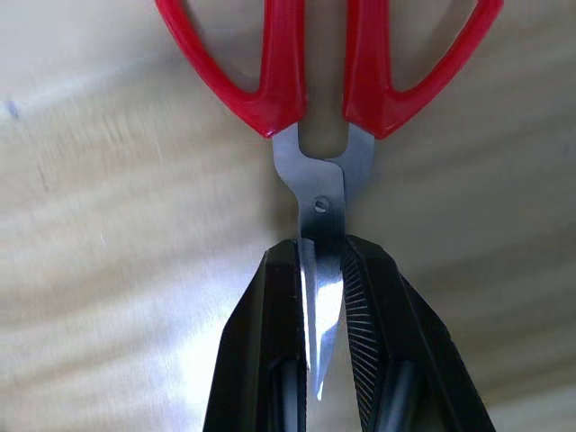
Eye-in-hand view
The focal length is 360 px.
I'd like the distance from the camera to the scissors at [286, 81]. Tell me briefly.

91 mm or so.

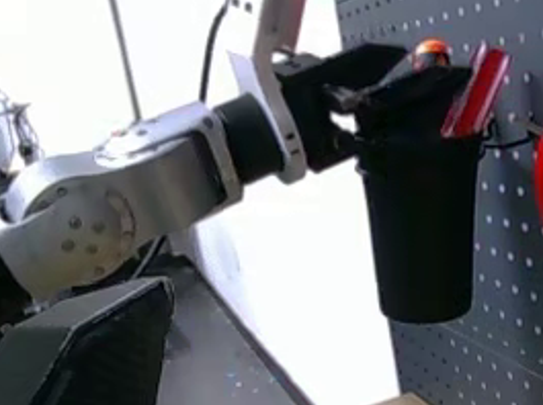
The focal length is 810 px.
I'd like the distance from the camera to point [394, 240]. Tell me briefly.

474 mm or so.

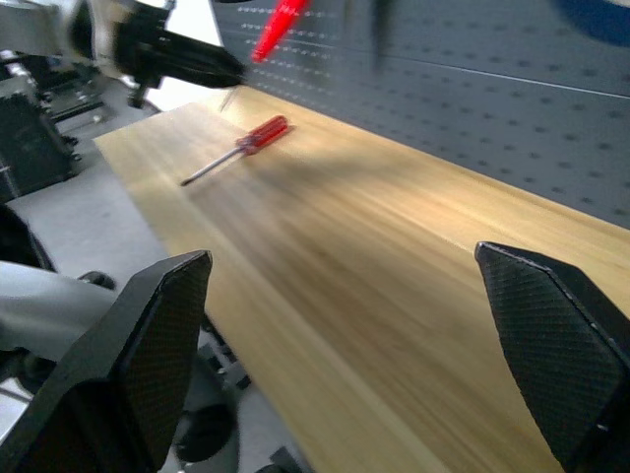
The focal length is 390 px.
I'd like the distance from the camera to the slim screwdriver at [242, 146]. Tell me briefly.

511 mm or so.

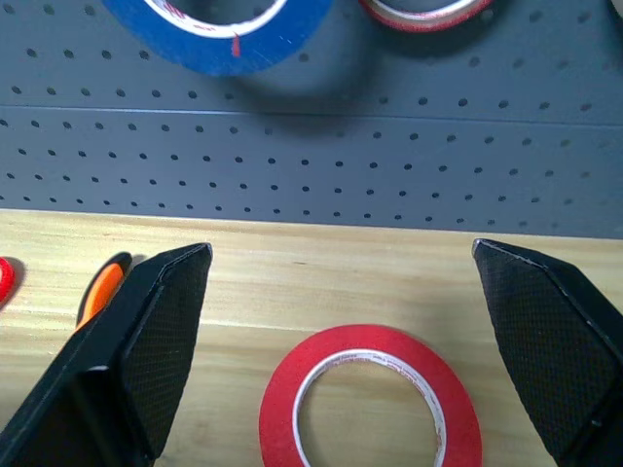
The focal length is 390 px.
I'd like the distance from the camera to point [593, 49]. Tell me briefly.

210 mm or so.

